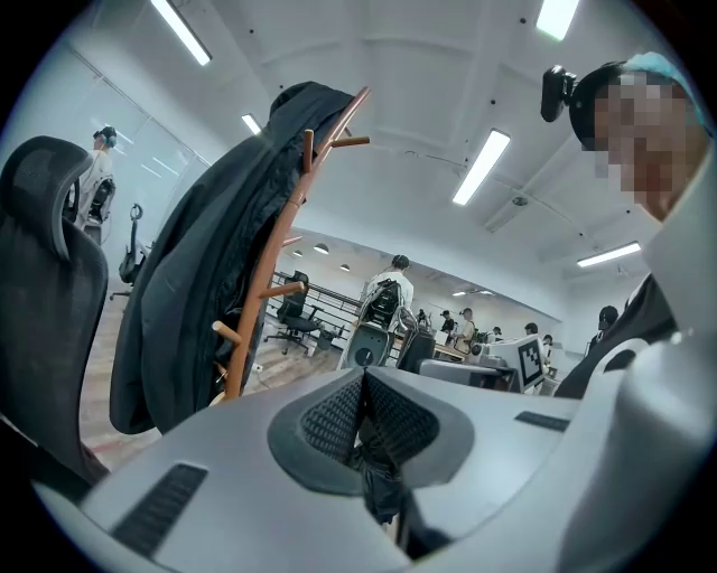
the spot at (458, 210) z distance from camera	306.3 cm
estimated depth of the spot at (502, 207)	239.7 cm
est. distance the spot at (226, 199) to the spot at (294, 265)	488.3 cm
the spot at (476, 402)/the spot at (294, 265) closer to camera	the spot at (476, 402)
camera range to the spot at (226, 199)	21.4 cm
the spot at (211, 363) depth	25.8 cm
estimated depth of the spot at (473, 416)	4.3 cm
